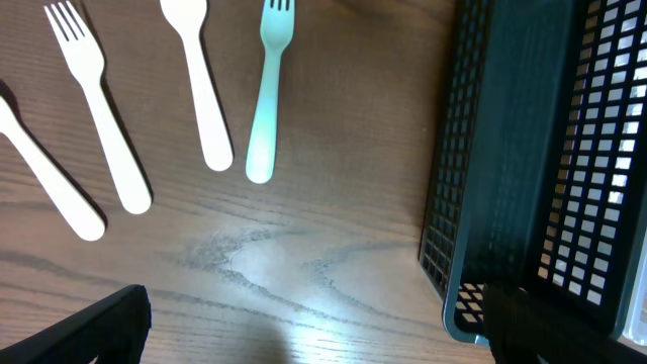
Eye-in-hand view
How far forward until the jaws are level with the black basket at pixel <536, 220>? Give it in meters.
0.178
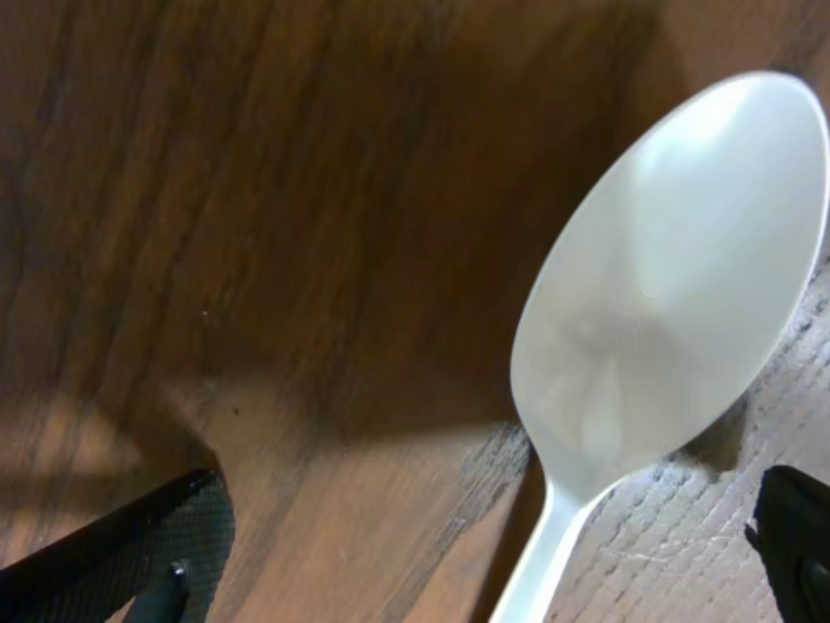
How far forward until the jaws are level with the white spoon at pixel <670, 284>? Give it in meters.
0.007
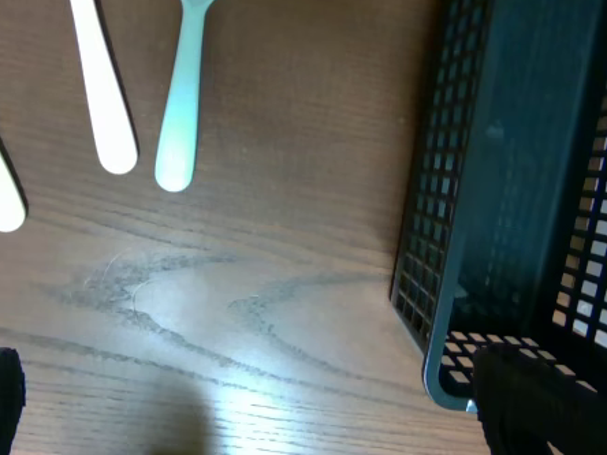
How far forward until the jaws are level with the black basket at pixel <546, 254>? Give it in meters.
0.179
